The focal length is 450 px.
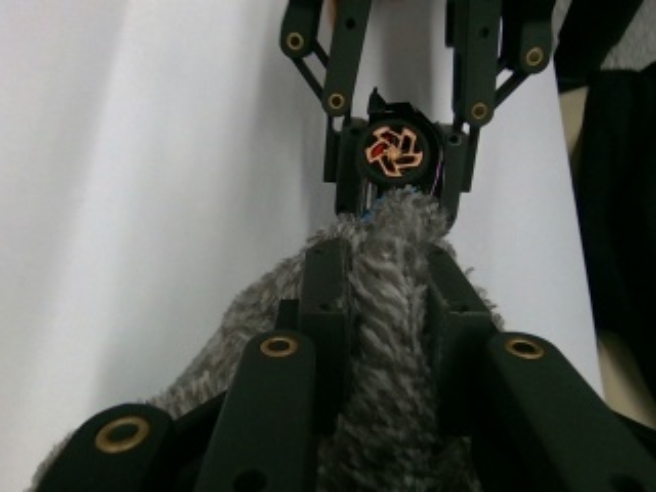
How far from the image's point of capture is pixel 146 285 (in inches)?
7.37

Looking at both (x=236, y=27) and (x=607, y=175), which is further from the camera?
(x=607, y=175)

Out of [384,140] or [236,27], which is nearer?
[384,140]

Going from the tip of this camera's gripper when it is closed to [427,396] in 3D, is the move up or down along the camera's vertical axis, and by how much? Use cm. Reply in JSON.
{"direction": "down", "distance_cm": 2.0}

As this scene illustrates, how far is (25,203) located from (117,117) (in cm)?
5.6

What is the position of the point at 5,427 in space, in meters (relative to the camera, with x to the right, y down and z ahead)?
(-0.124, 0.070, 0.172)

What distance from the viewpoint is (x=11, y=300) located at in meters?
0.18

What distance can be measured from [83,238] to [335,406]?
6.24 inches

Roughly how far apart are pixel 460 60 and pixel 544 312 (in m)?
0.11

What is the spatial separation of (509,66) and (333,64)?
5.9 cm

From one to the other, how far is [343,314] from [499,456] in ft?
0.11

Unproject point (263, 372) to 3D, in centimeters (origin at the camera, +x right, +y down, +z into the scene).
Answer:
(-1.0, 1.9, 6.6)

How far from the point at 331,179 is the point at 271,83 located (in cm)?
8.1

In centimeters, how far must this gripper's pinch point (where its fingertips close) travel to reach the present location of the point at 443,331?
3.7

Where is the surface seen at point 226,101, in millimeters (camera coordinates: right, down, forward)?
(-48, -69, 212)

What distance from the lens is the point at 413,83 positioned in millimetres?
215

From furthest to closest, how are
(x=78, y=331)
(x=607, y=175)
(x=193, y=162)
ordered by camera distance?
(x=607, y=175) → (x=193, y=162) → (x=78, y=331)

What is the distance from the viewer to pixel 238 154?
20.4 centimetres

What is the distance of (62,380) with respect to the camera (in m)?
0.18

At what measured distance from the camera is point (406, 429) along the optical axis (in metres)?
0.08

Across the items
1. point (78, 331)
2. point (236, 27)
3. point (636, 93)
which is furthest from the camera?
point (636, 93)

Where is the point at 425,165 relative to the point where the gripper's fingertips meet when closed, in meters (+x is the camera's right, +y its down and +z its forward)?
(0.015, -0.030, 0.008)

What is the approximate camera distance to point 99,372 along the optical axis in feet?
0.58

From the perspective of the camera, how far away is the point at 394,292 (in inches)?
3.44

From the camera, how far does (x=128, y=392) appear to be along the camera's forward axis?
0.575 feet

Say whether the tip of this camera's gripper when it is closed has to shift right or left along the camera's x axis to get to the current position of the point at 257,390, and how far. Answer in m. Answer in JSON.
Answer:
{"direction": "left", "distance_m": 0.021}
